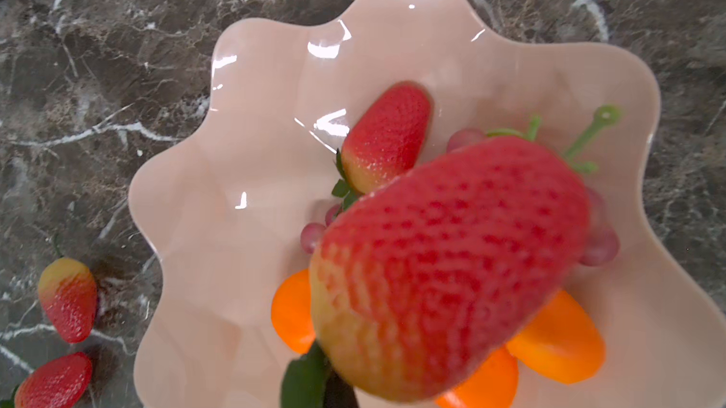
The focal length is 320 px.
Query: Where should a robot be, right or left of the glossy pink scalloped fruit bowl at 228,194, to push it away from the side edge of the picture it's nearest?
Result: left
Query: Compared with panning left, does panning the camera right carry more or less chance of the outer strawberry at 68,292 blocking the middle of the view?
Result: less
